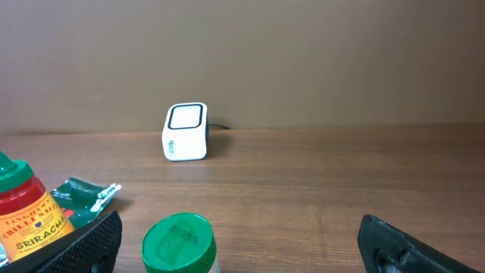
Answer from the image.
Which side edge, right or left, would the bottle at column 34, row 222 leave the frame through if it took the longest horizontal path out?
right

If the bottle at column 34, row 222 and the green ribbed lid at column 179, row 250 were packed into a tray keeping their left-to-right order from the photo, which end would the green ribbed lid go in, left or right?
right

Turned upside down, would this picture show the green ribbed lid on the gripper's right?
yes

